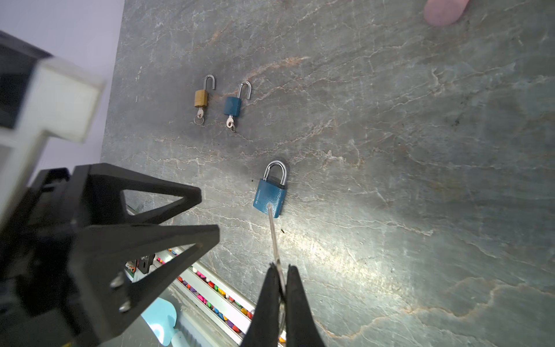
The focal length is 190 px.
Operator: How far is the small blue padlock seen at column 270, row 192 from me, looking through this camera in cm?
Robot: ~23.4 cm
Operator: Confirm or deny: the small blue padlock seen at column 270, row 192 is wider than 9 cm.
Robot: No
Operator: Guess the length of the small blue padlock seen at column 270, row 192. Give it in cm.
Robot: ~6.3 cm
